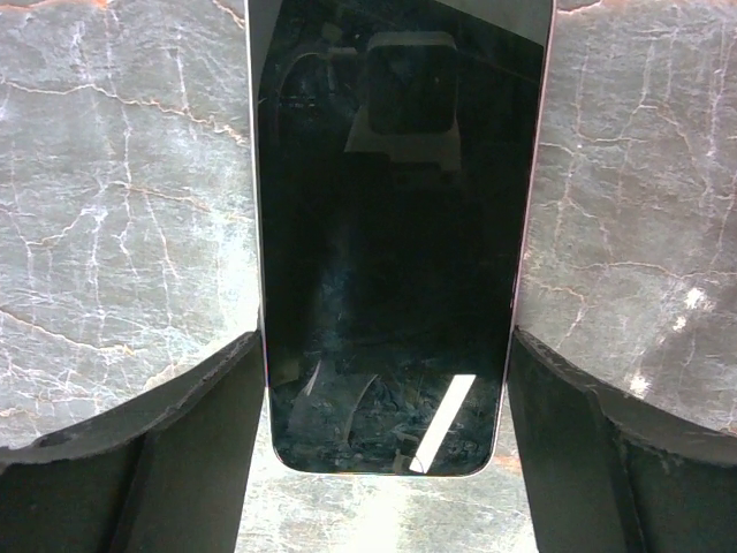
Determine whether the dark-screened phone at pixel <393, 207> or the spot at pixel <53, 328> is closer to the camera. Answer in JSON. Answer: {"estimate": "dark-screened phone at pixel <393, 207>"}
Which is the more distant of the marble-patterned table at pixel <71, 196> and the spot at pixel <555, 498>? Answer in JSON. Answer: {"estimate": "marble-patterned table at pixel <71, 196>"}
What's the camera depth reading for the spot at pixel <247, 202> (inches)? Answer in JSON. Answer: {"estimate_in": 5.5}
What is the distance between the camera and the spot at pixel <582, 324> (inches)? Answer in JSON. Answer: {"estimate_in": 5.8}
Of the spot at pixel <320, 29> and the spot at pixel <91, 157>, which one is farther from the camera? Answer in JSON. Answer: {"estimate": "spot at pixel <91, 157>"}
camera to the spot at pixel <45, 419> distance pls
Answer in inches. Answer in JSON. Answer: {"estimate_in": 6.8}
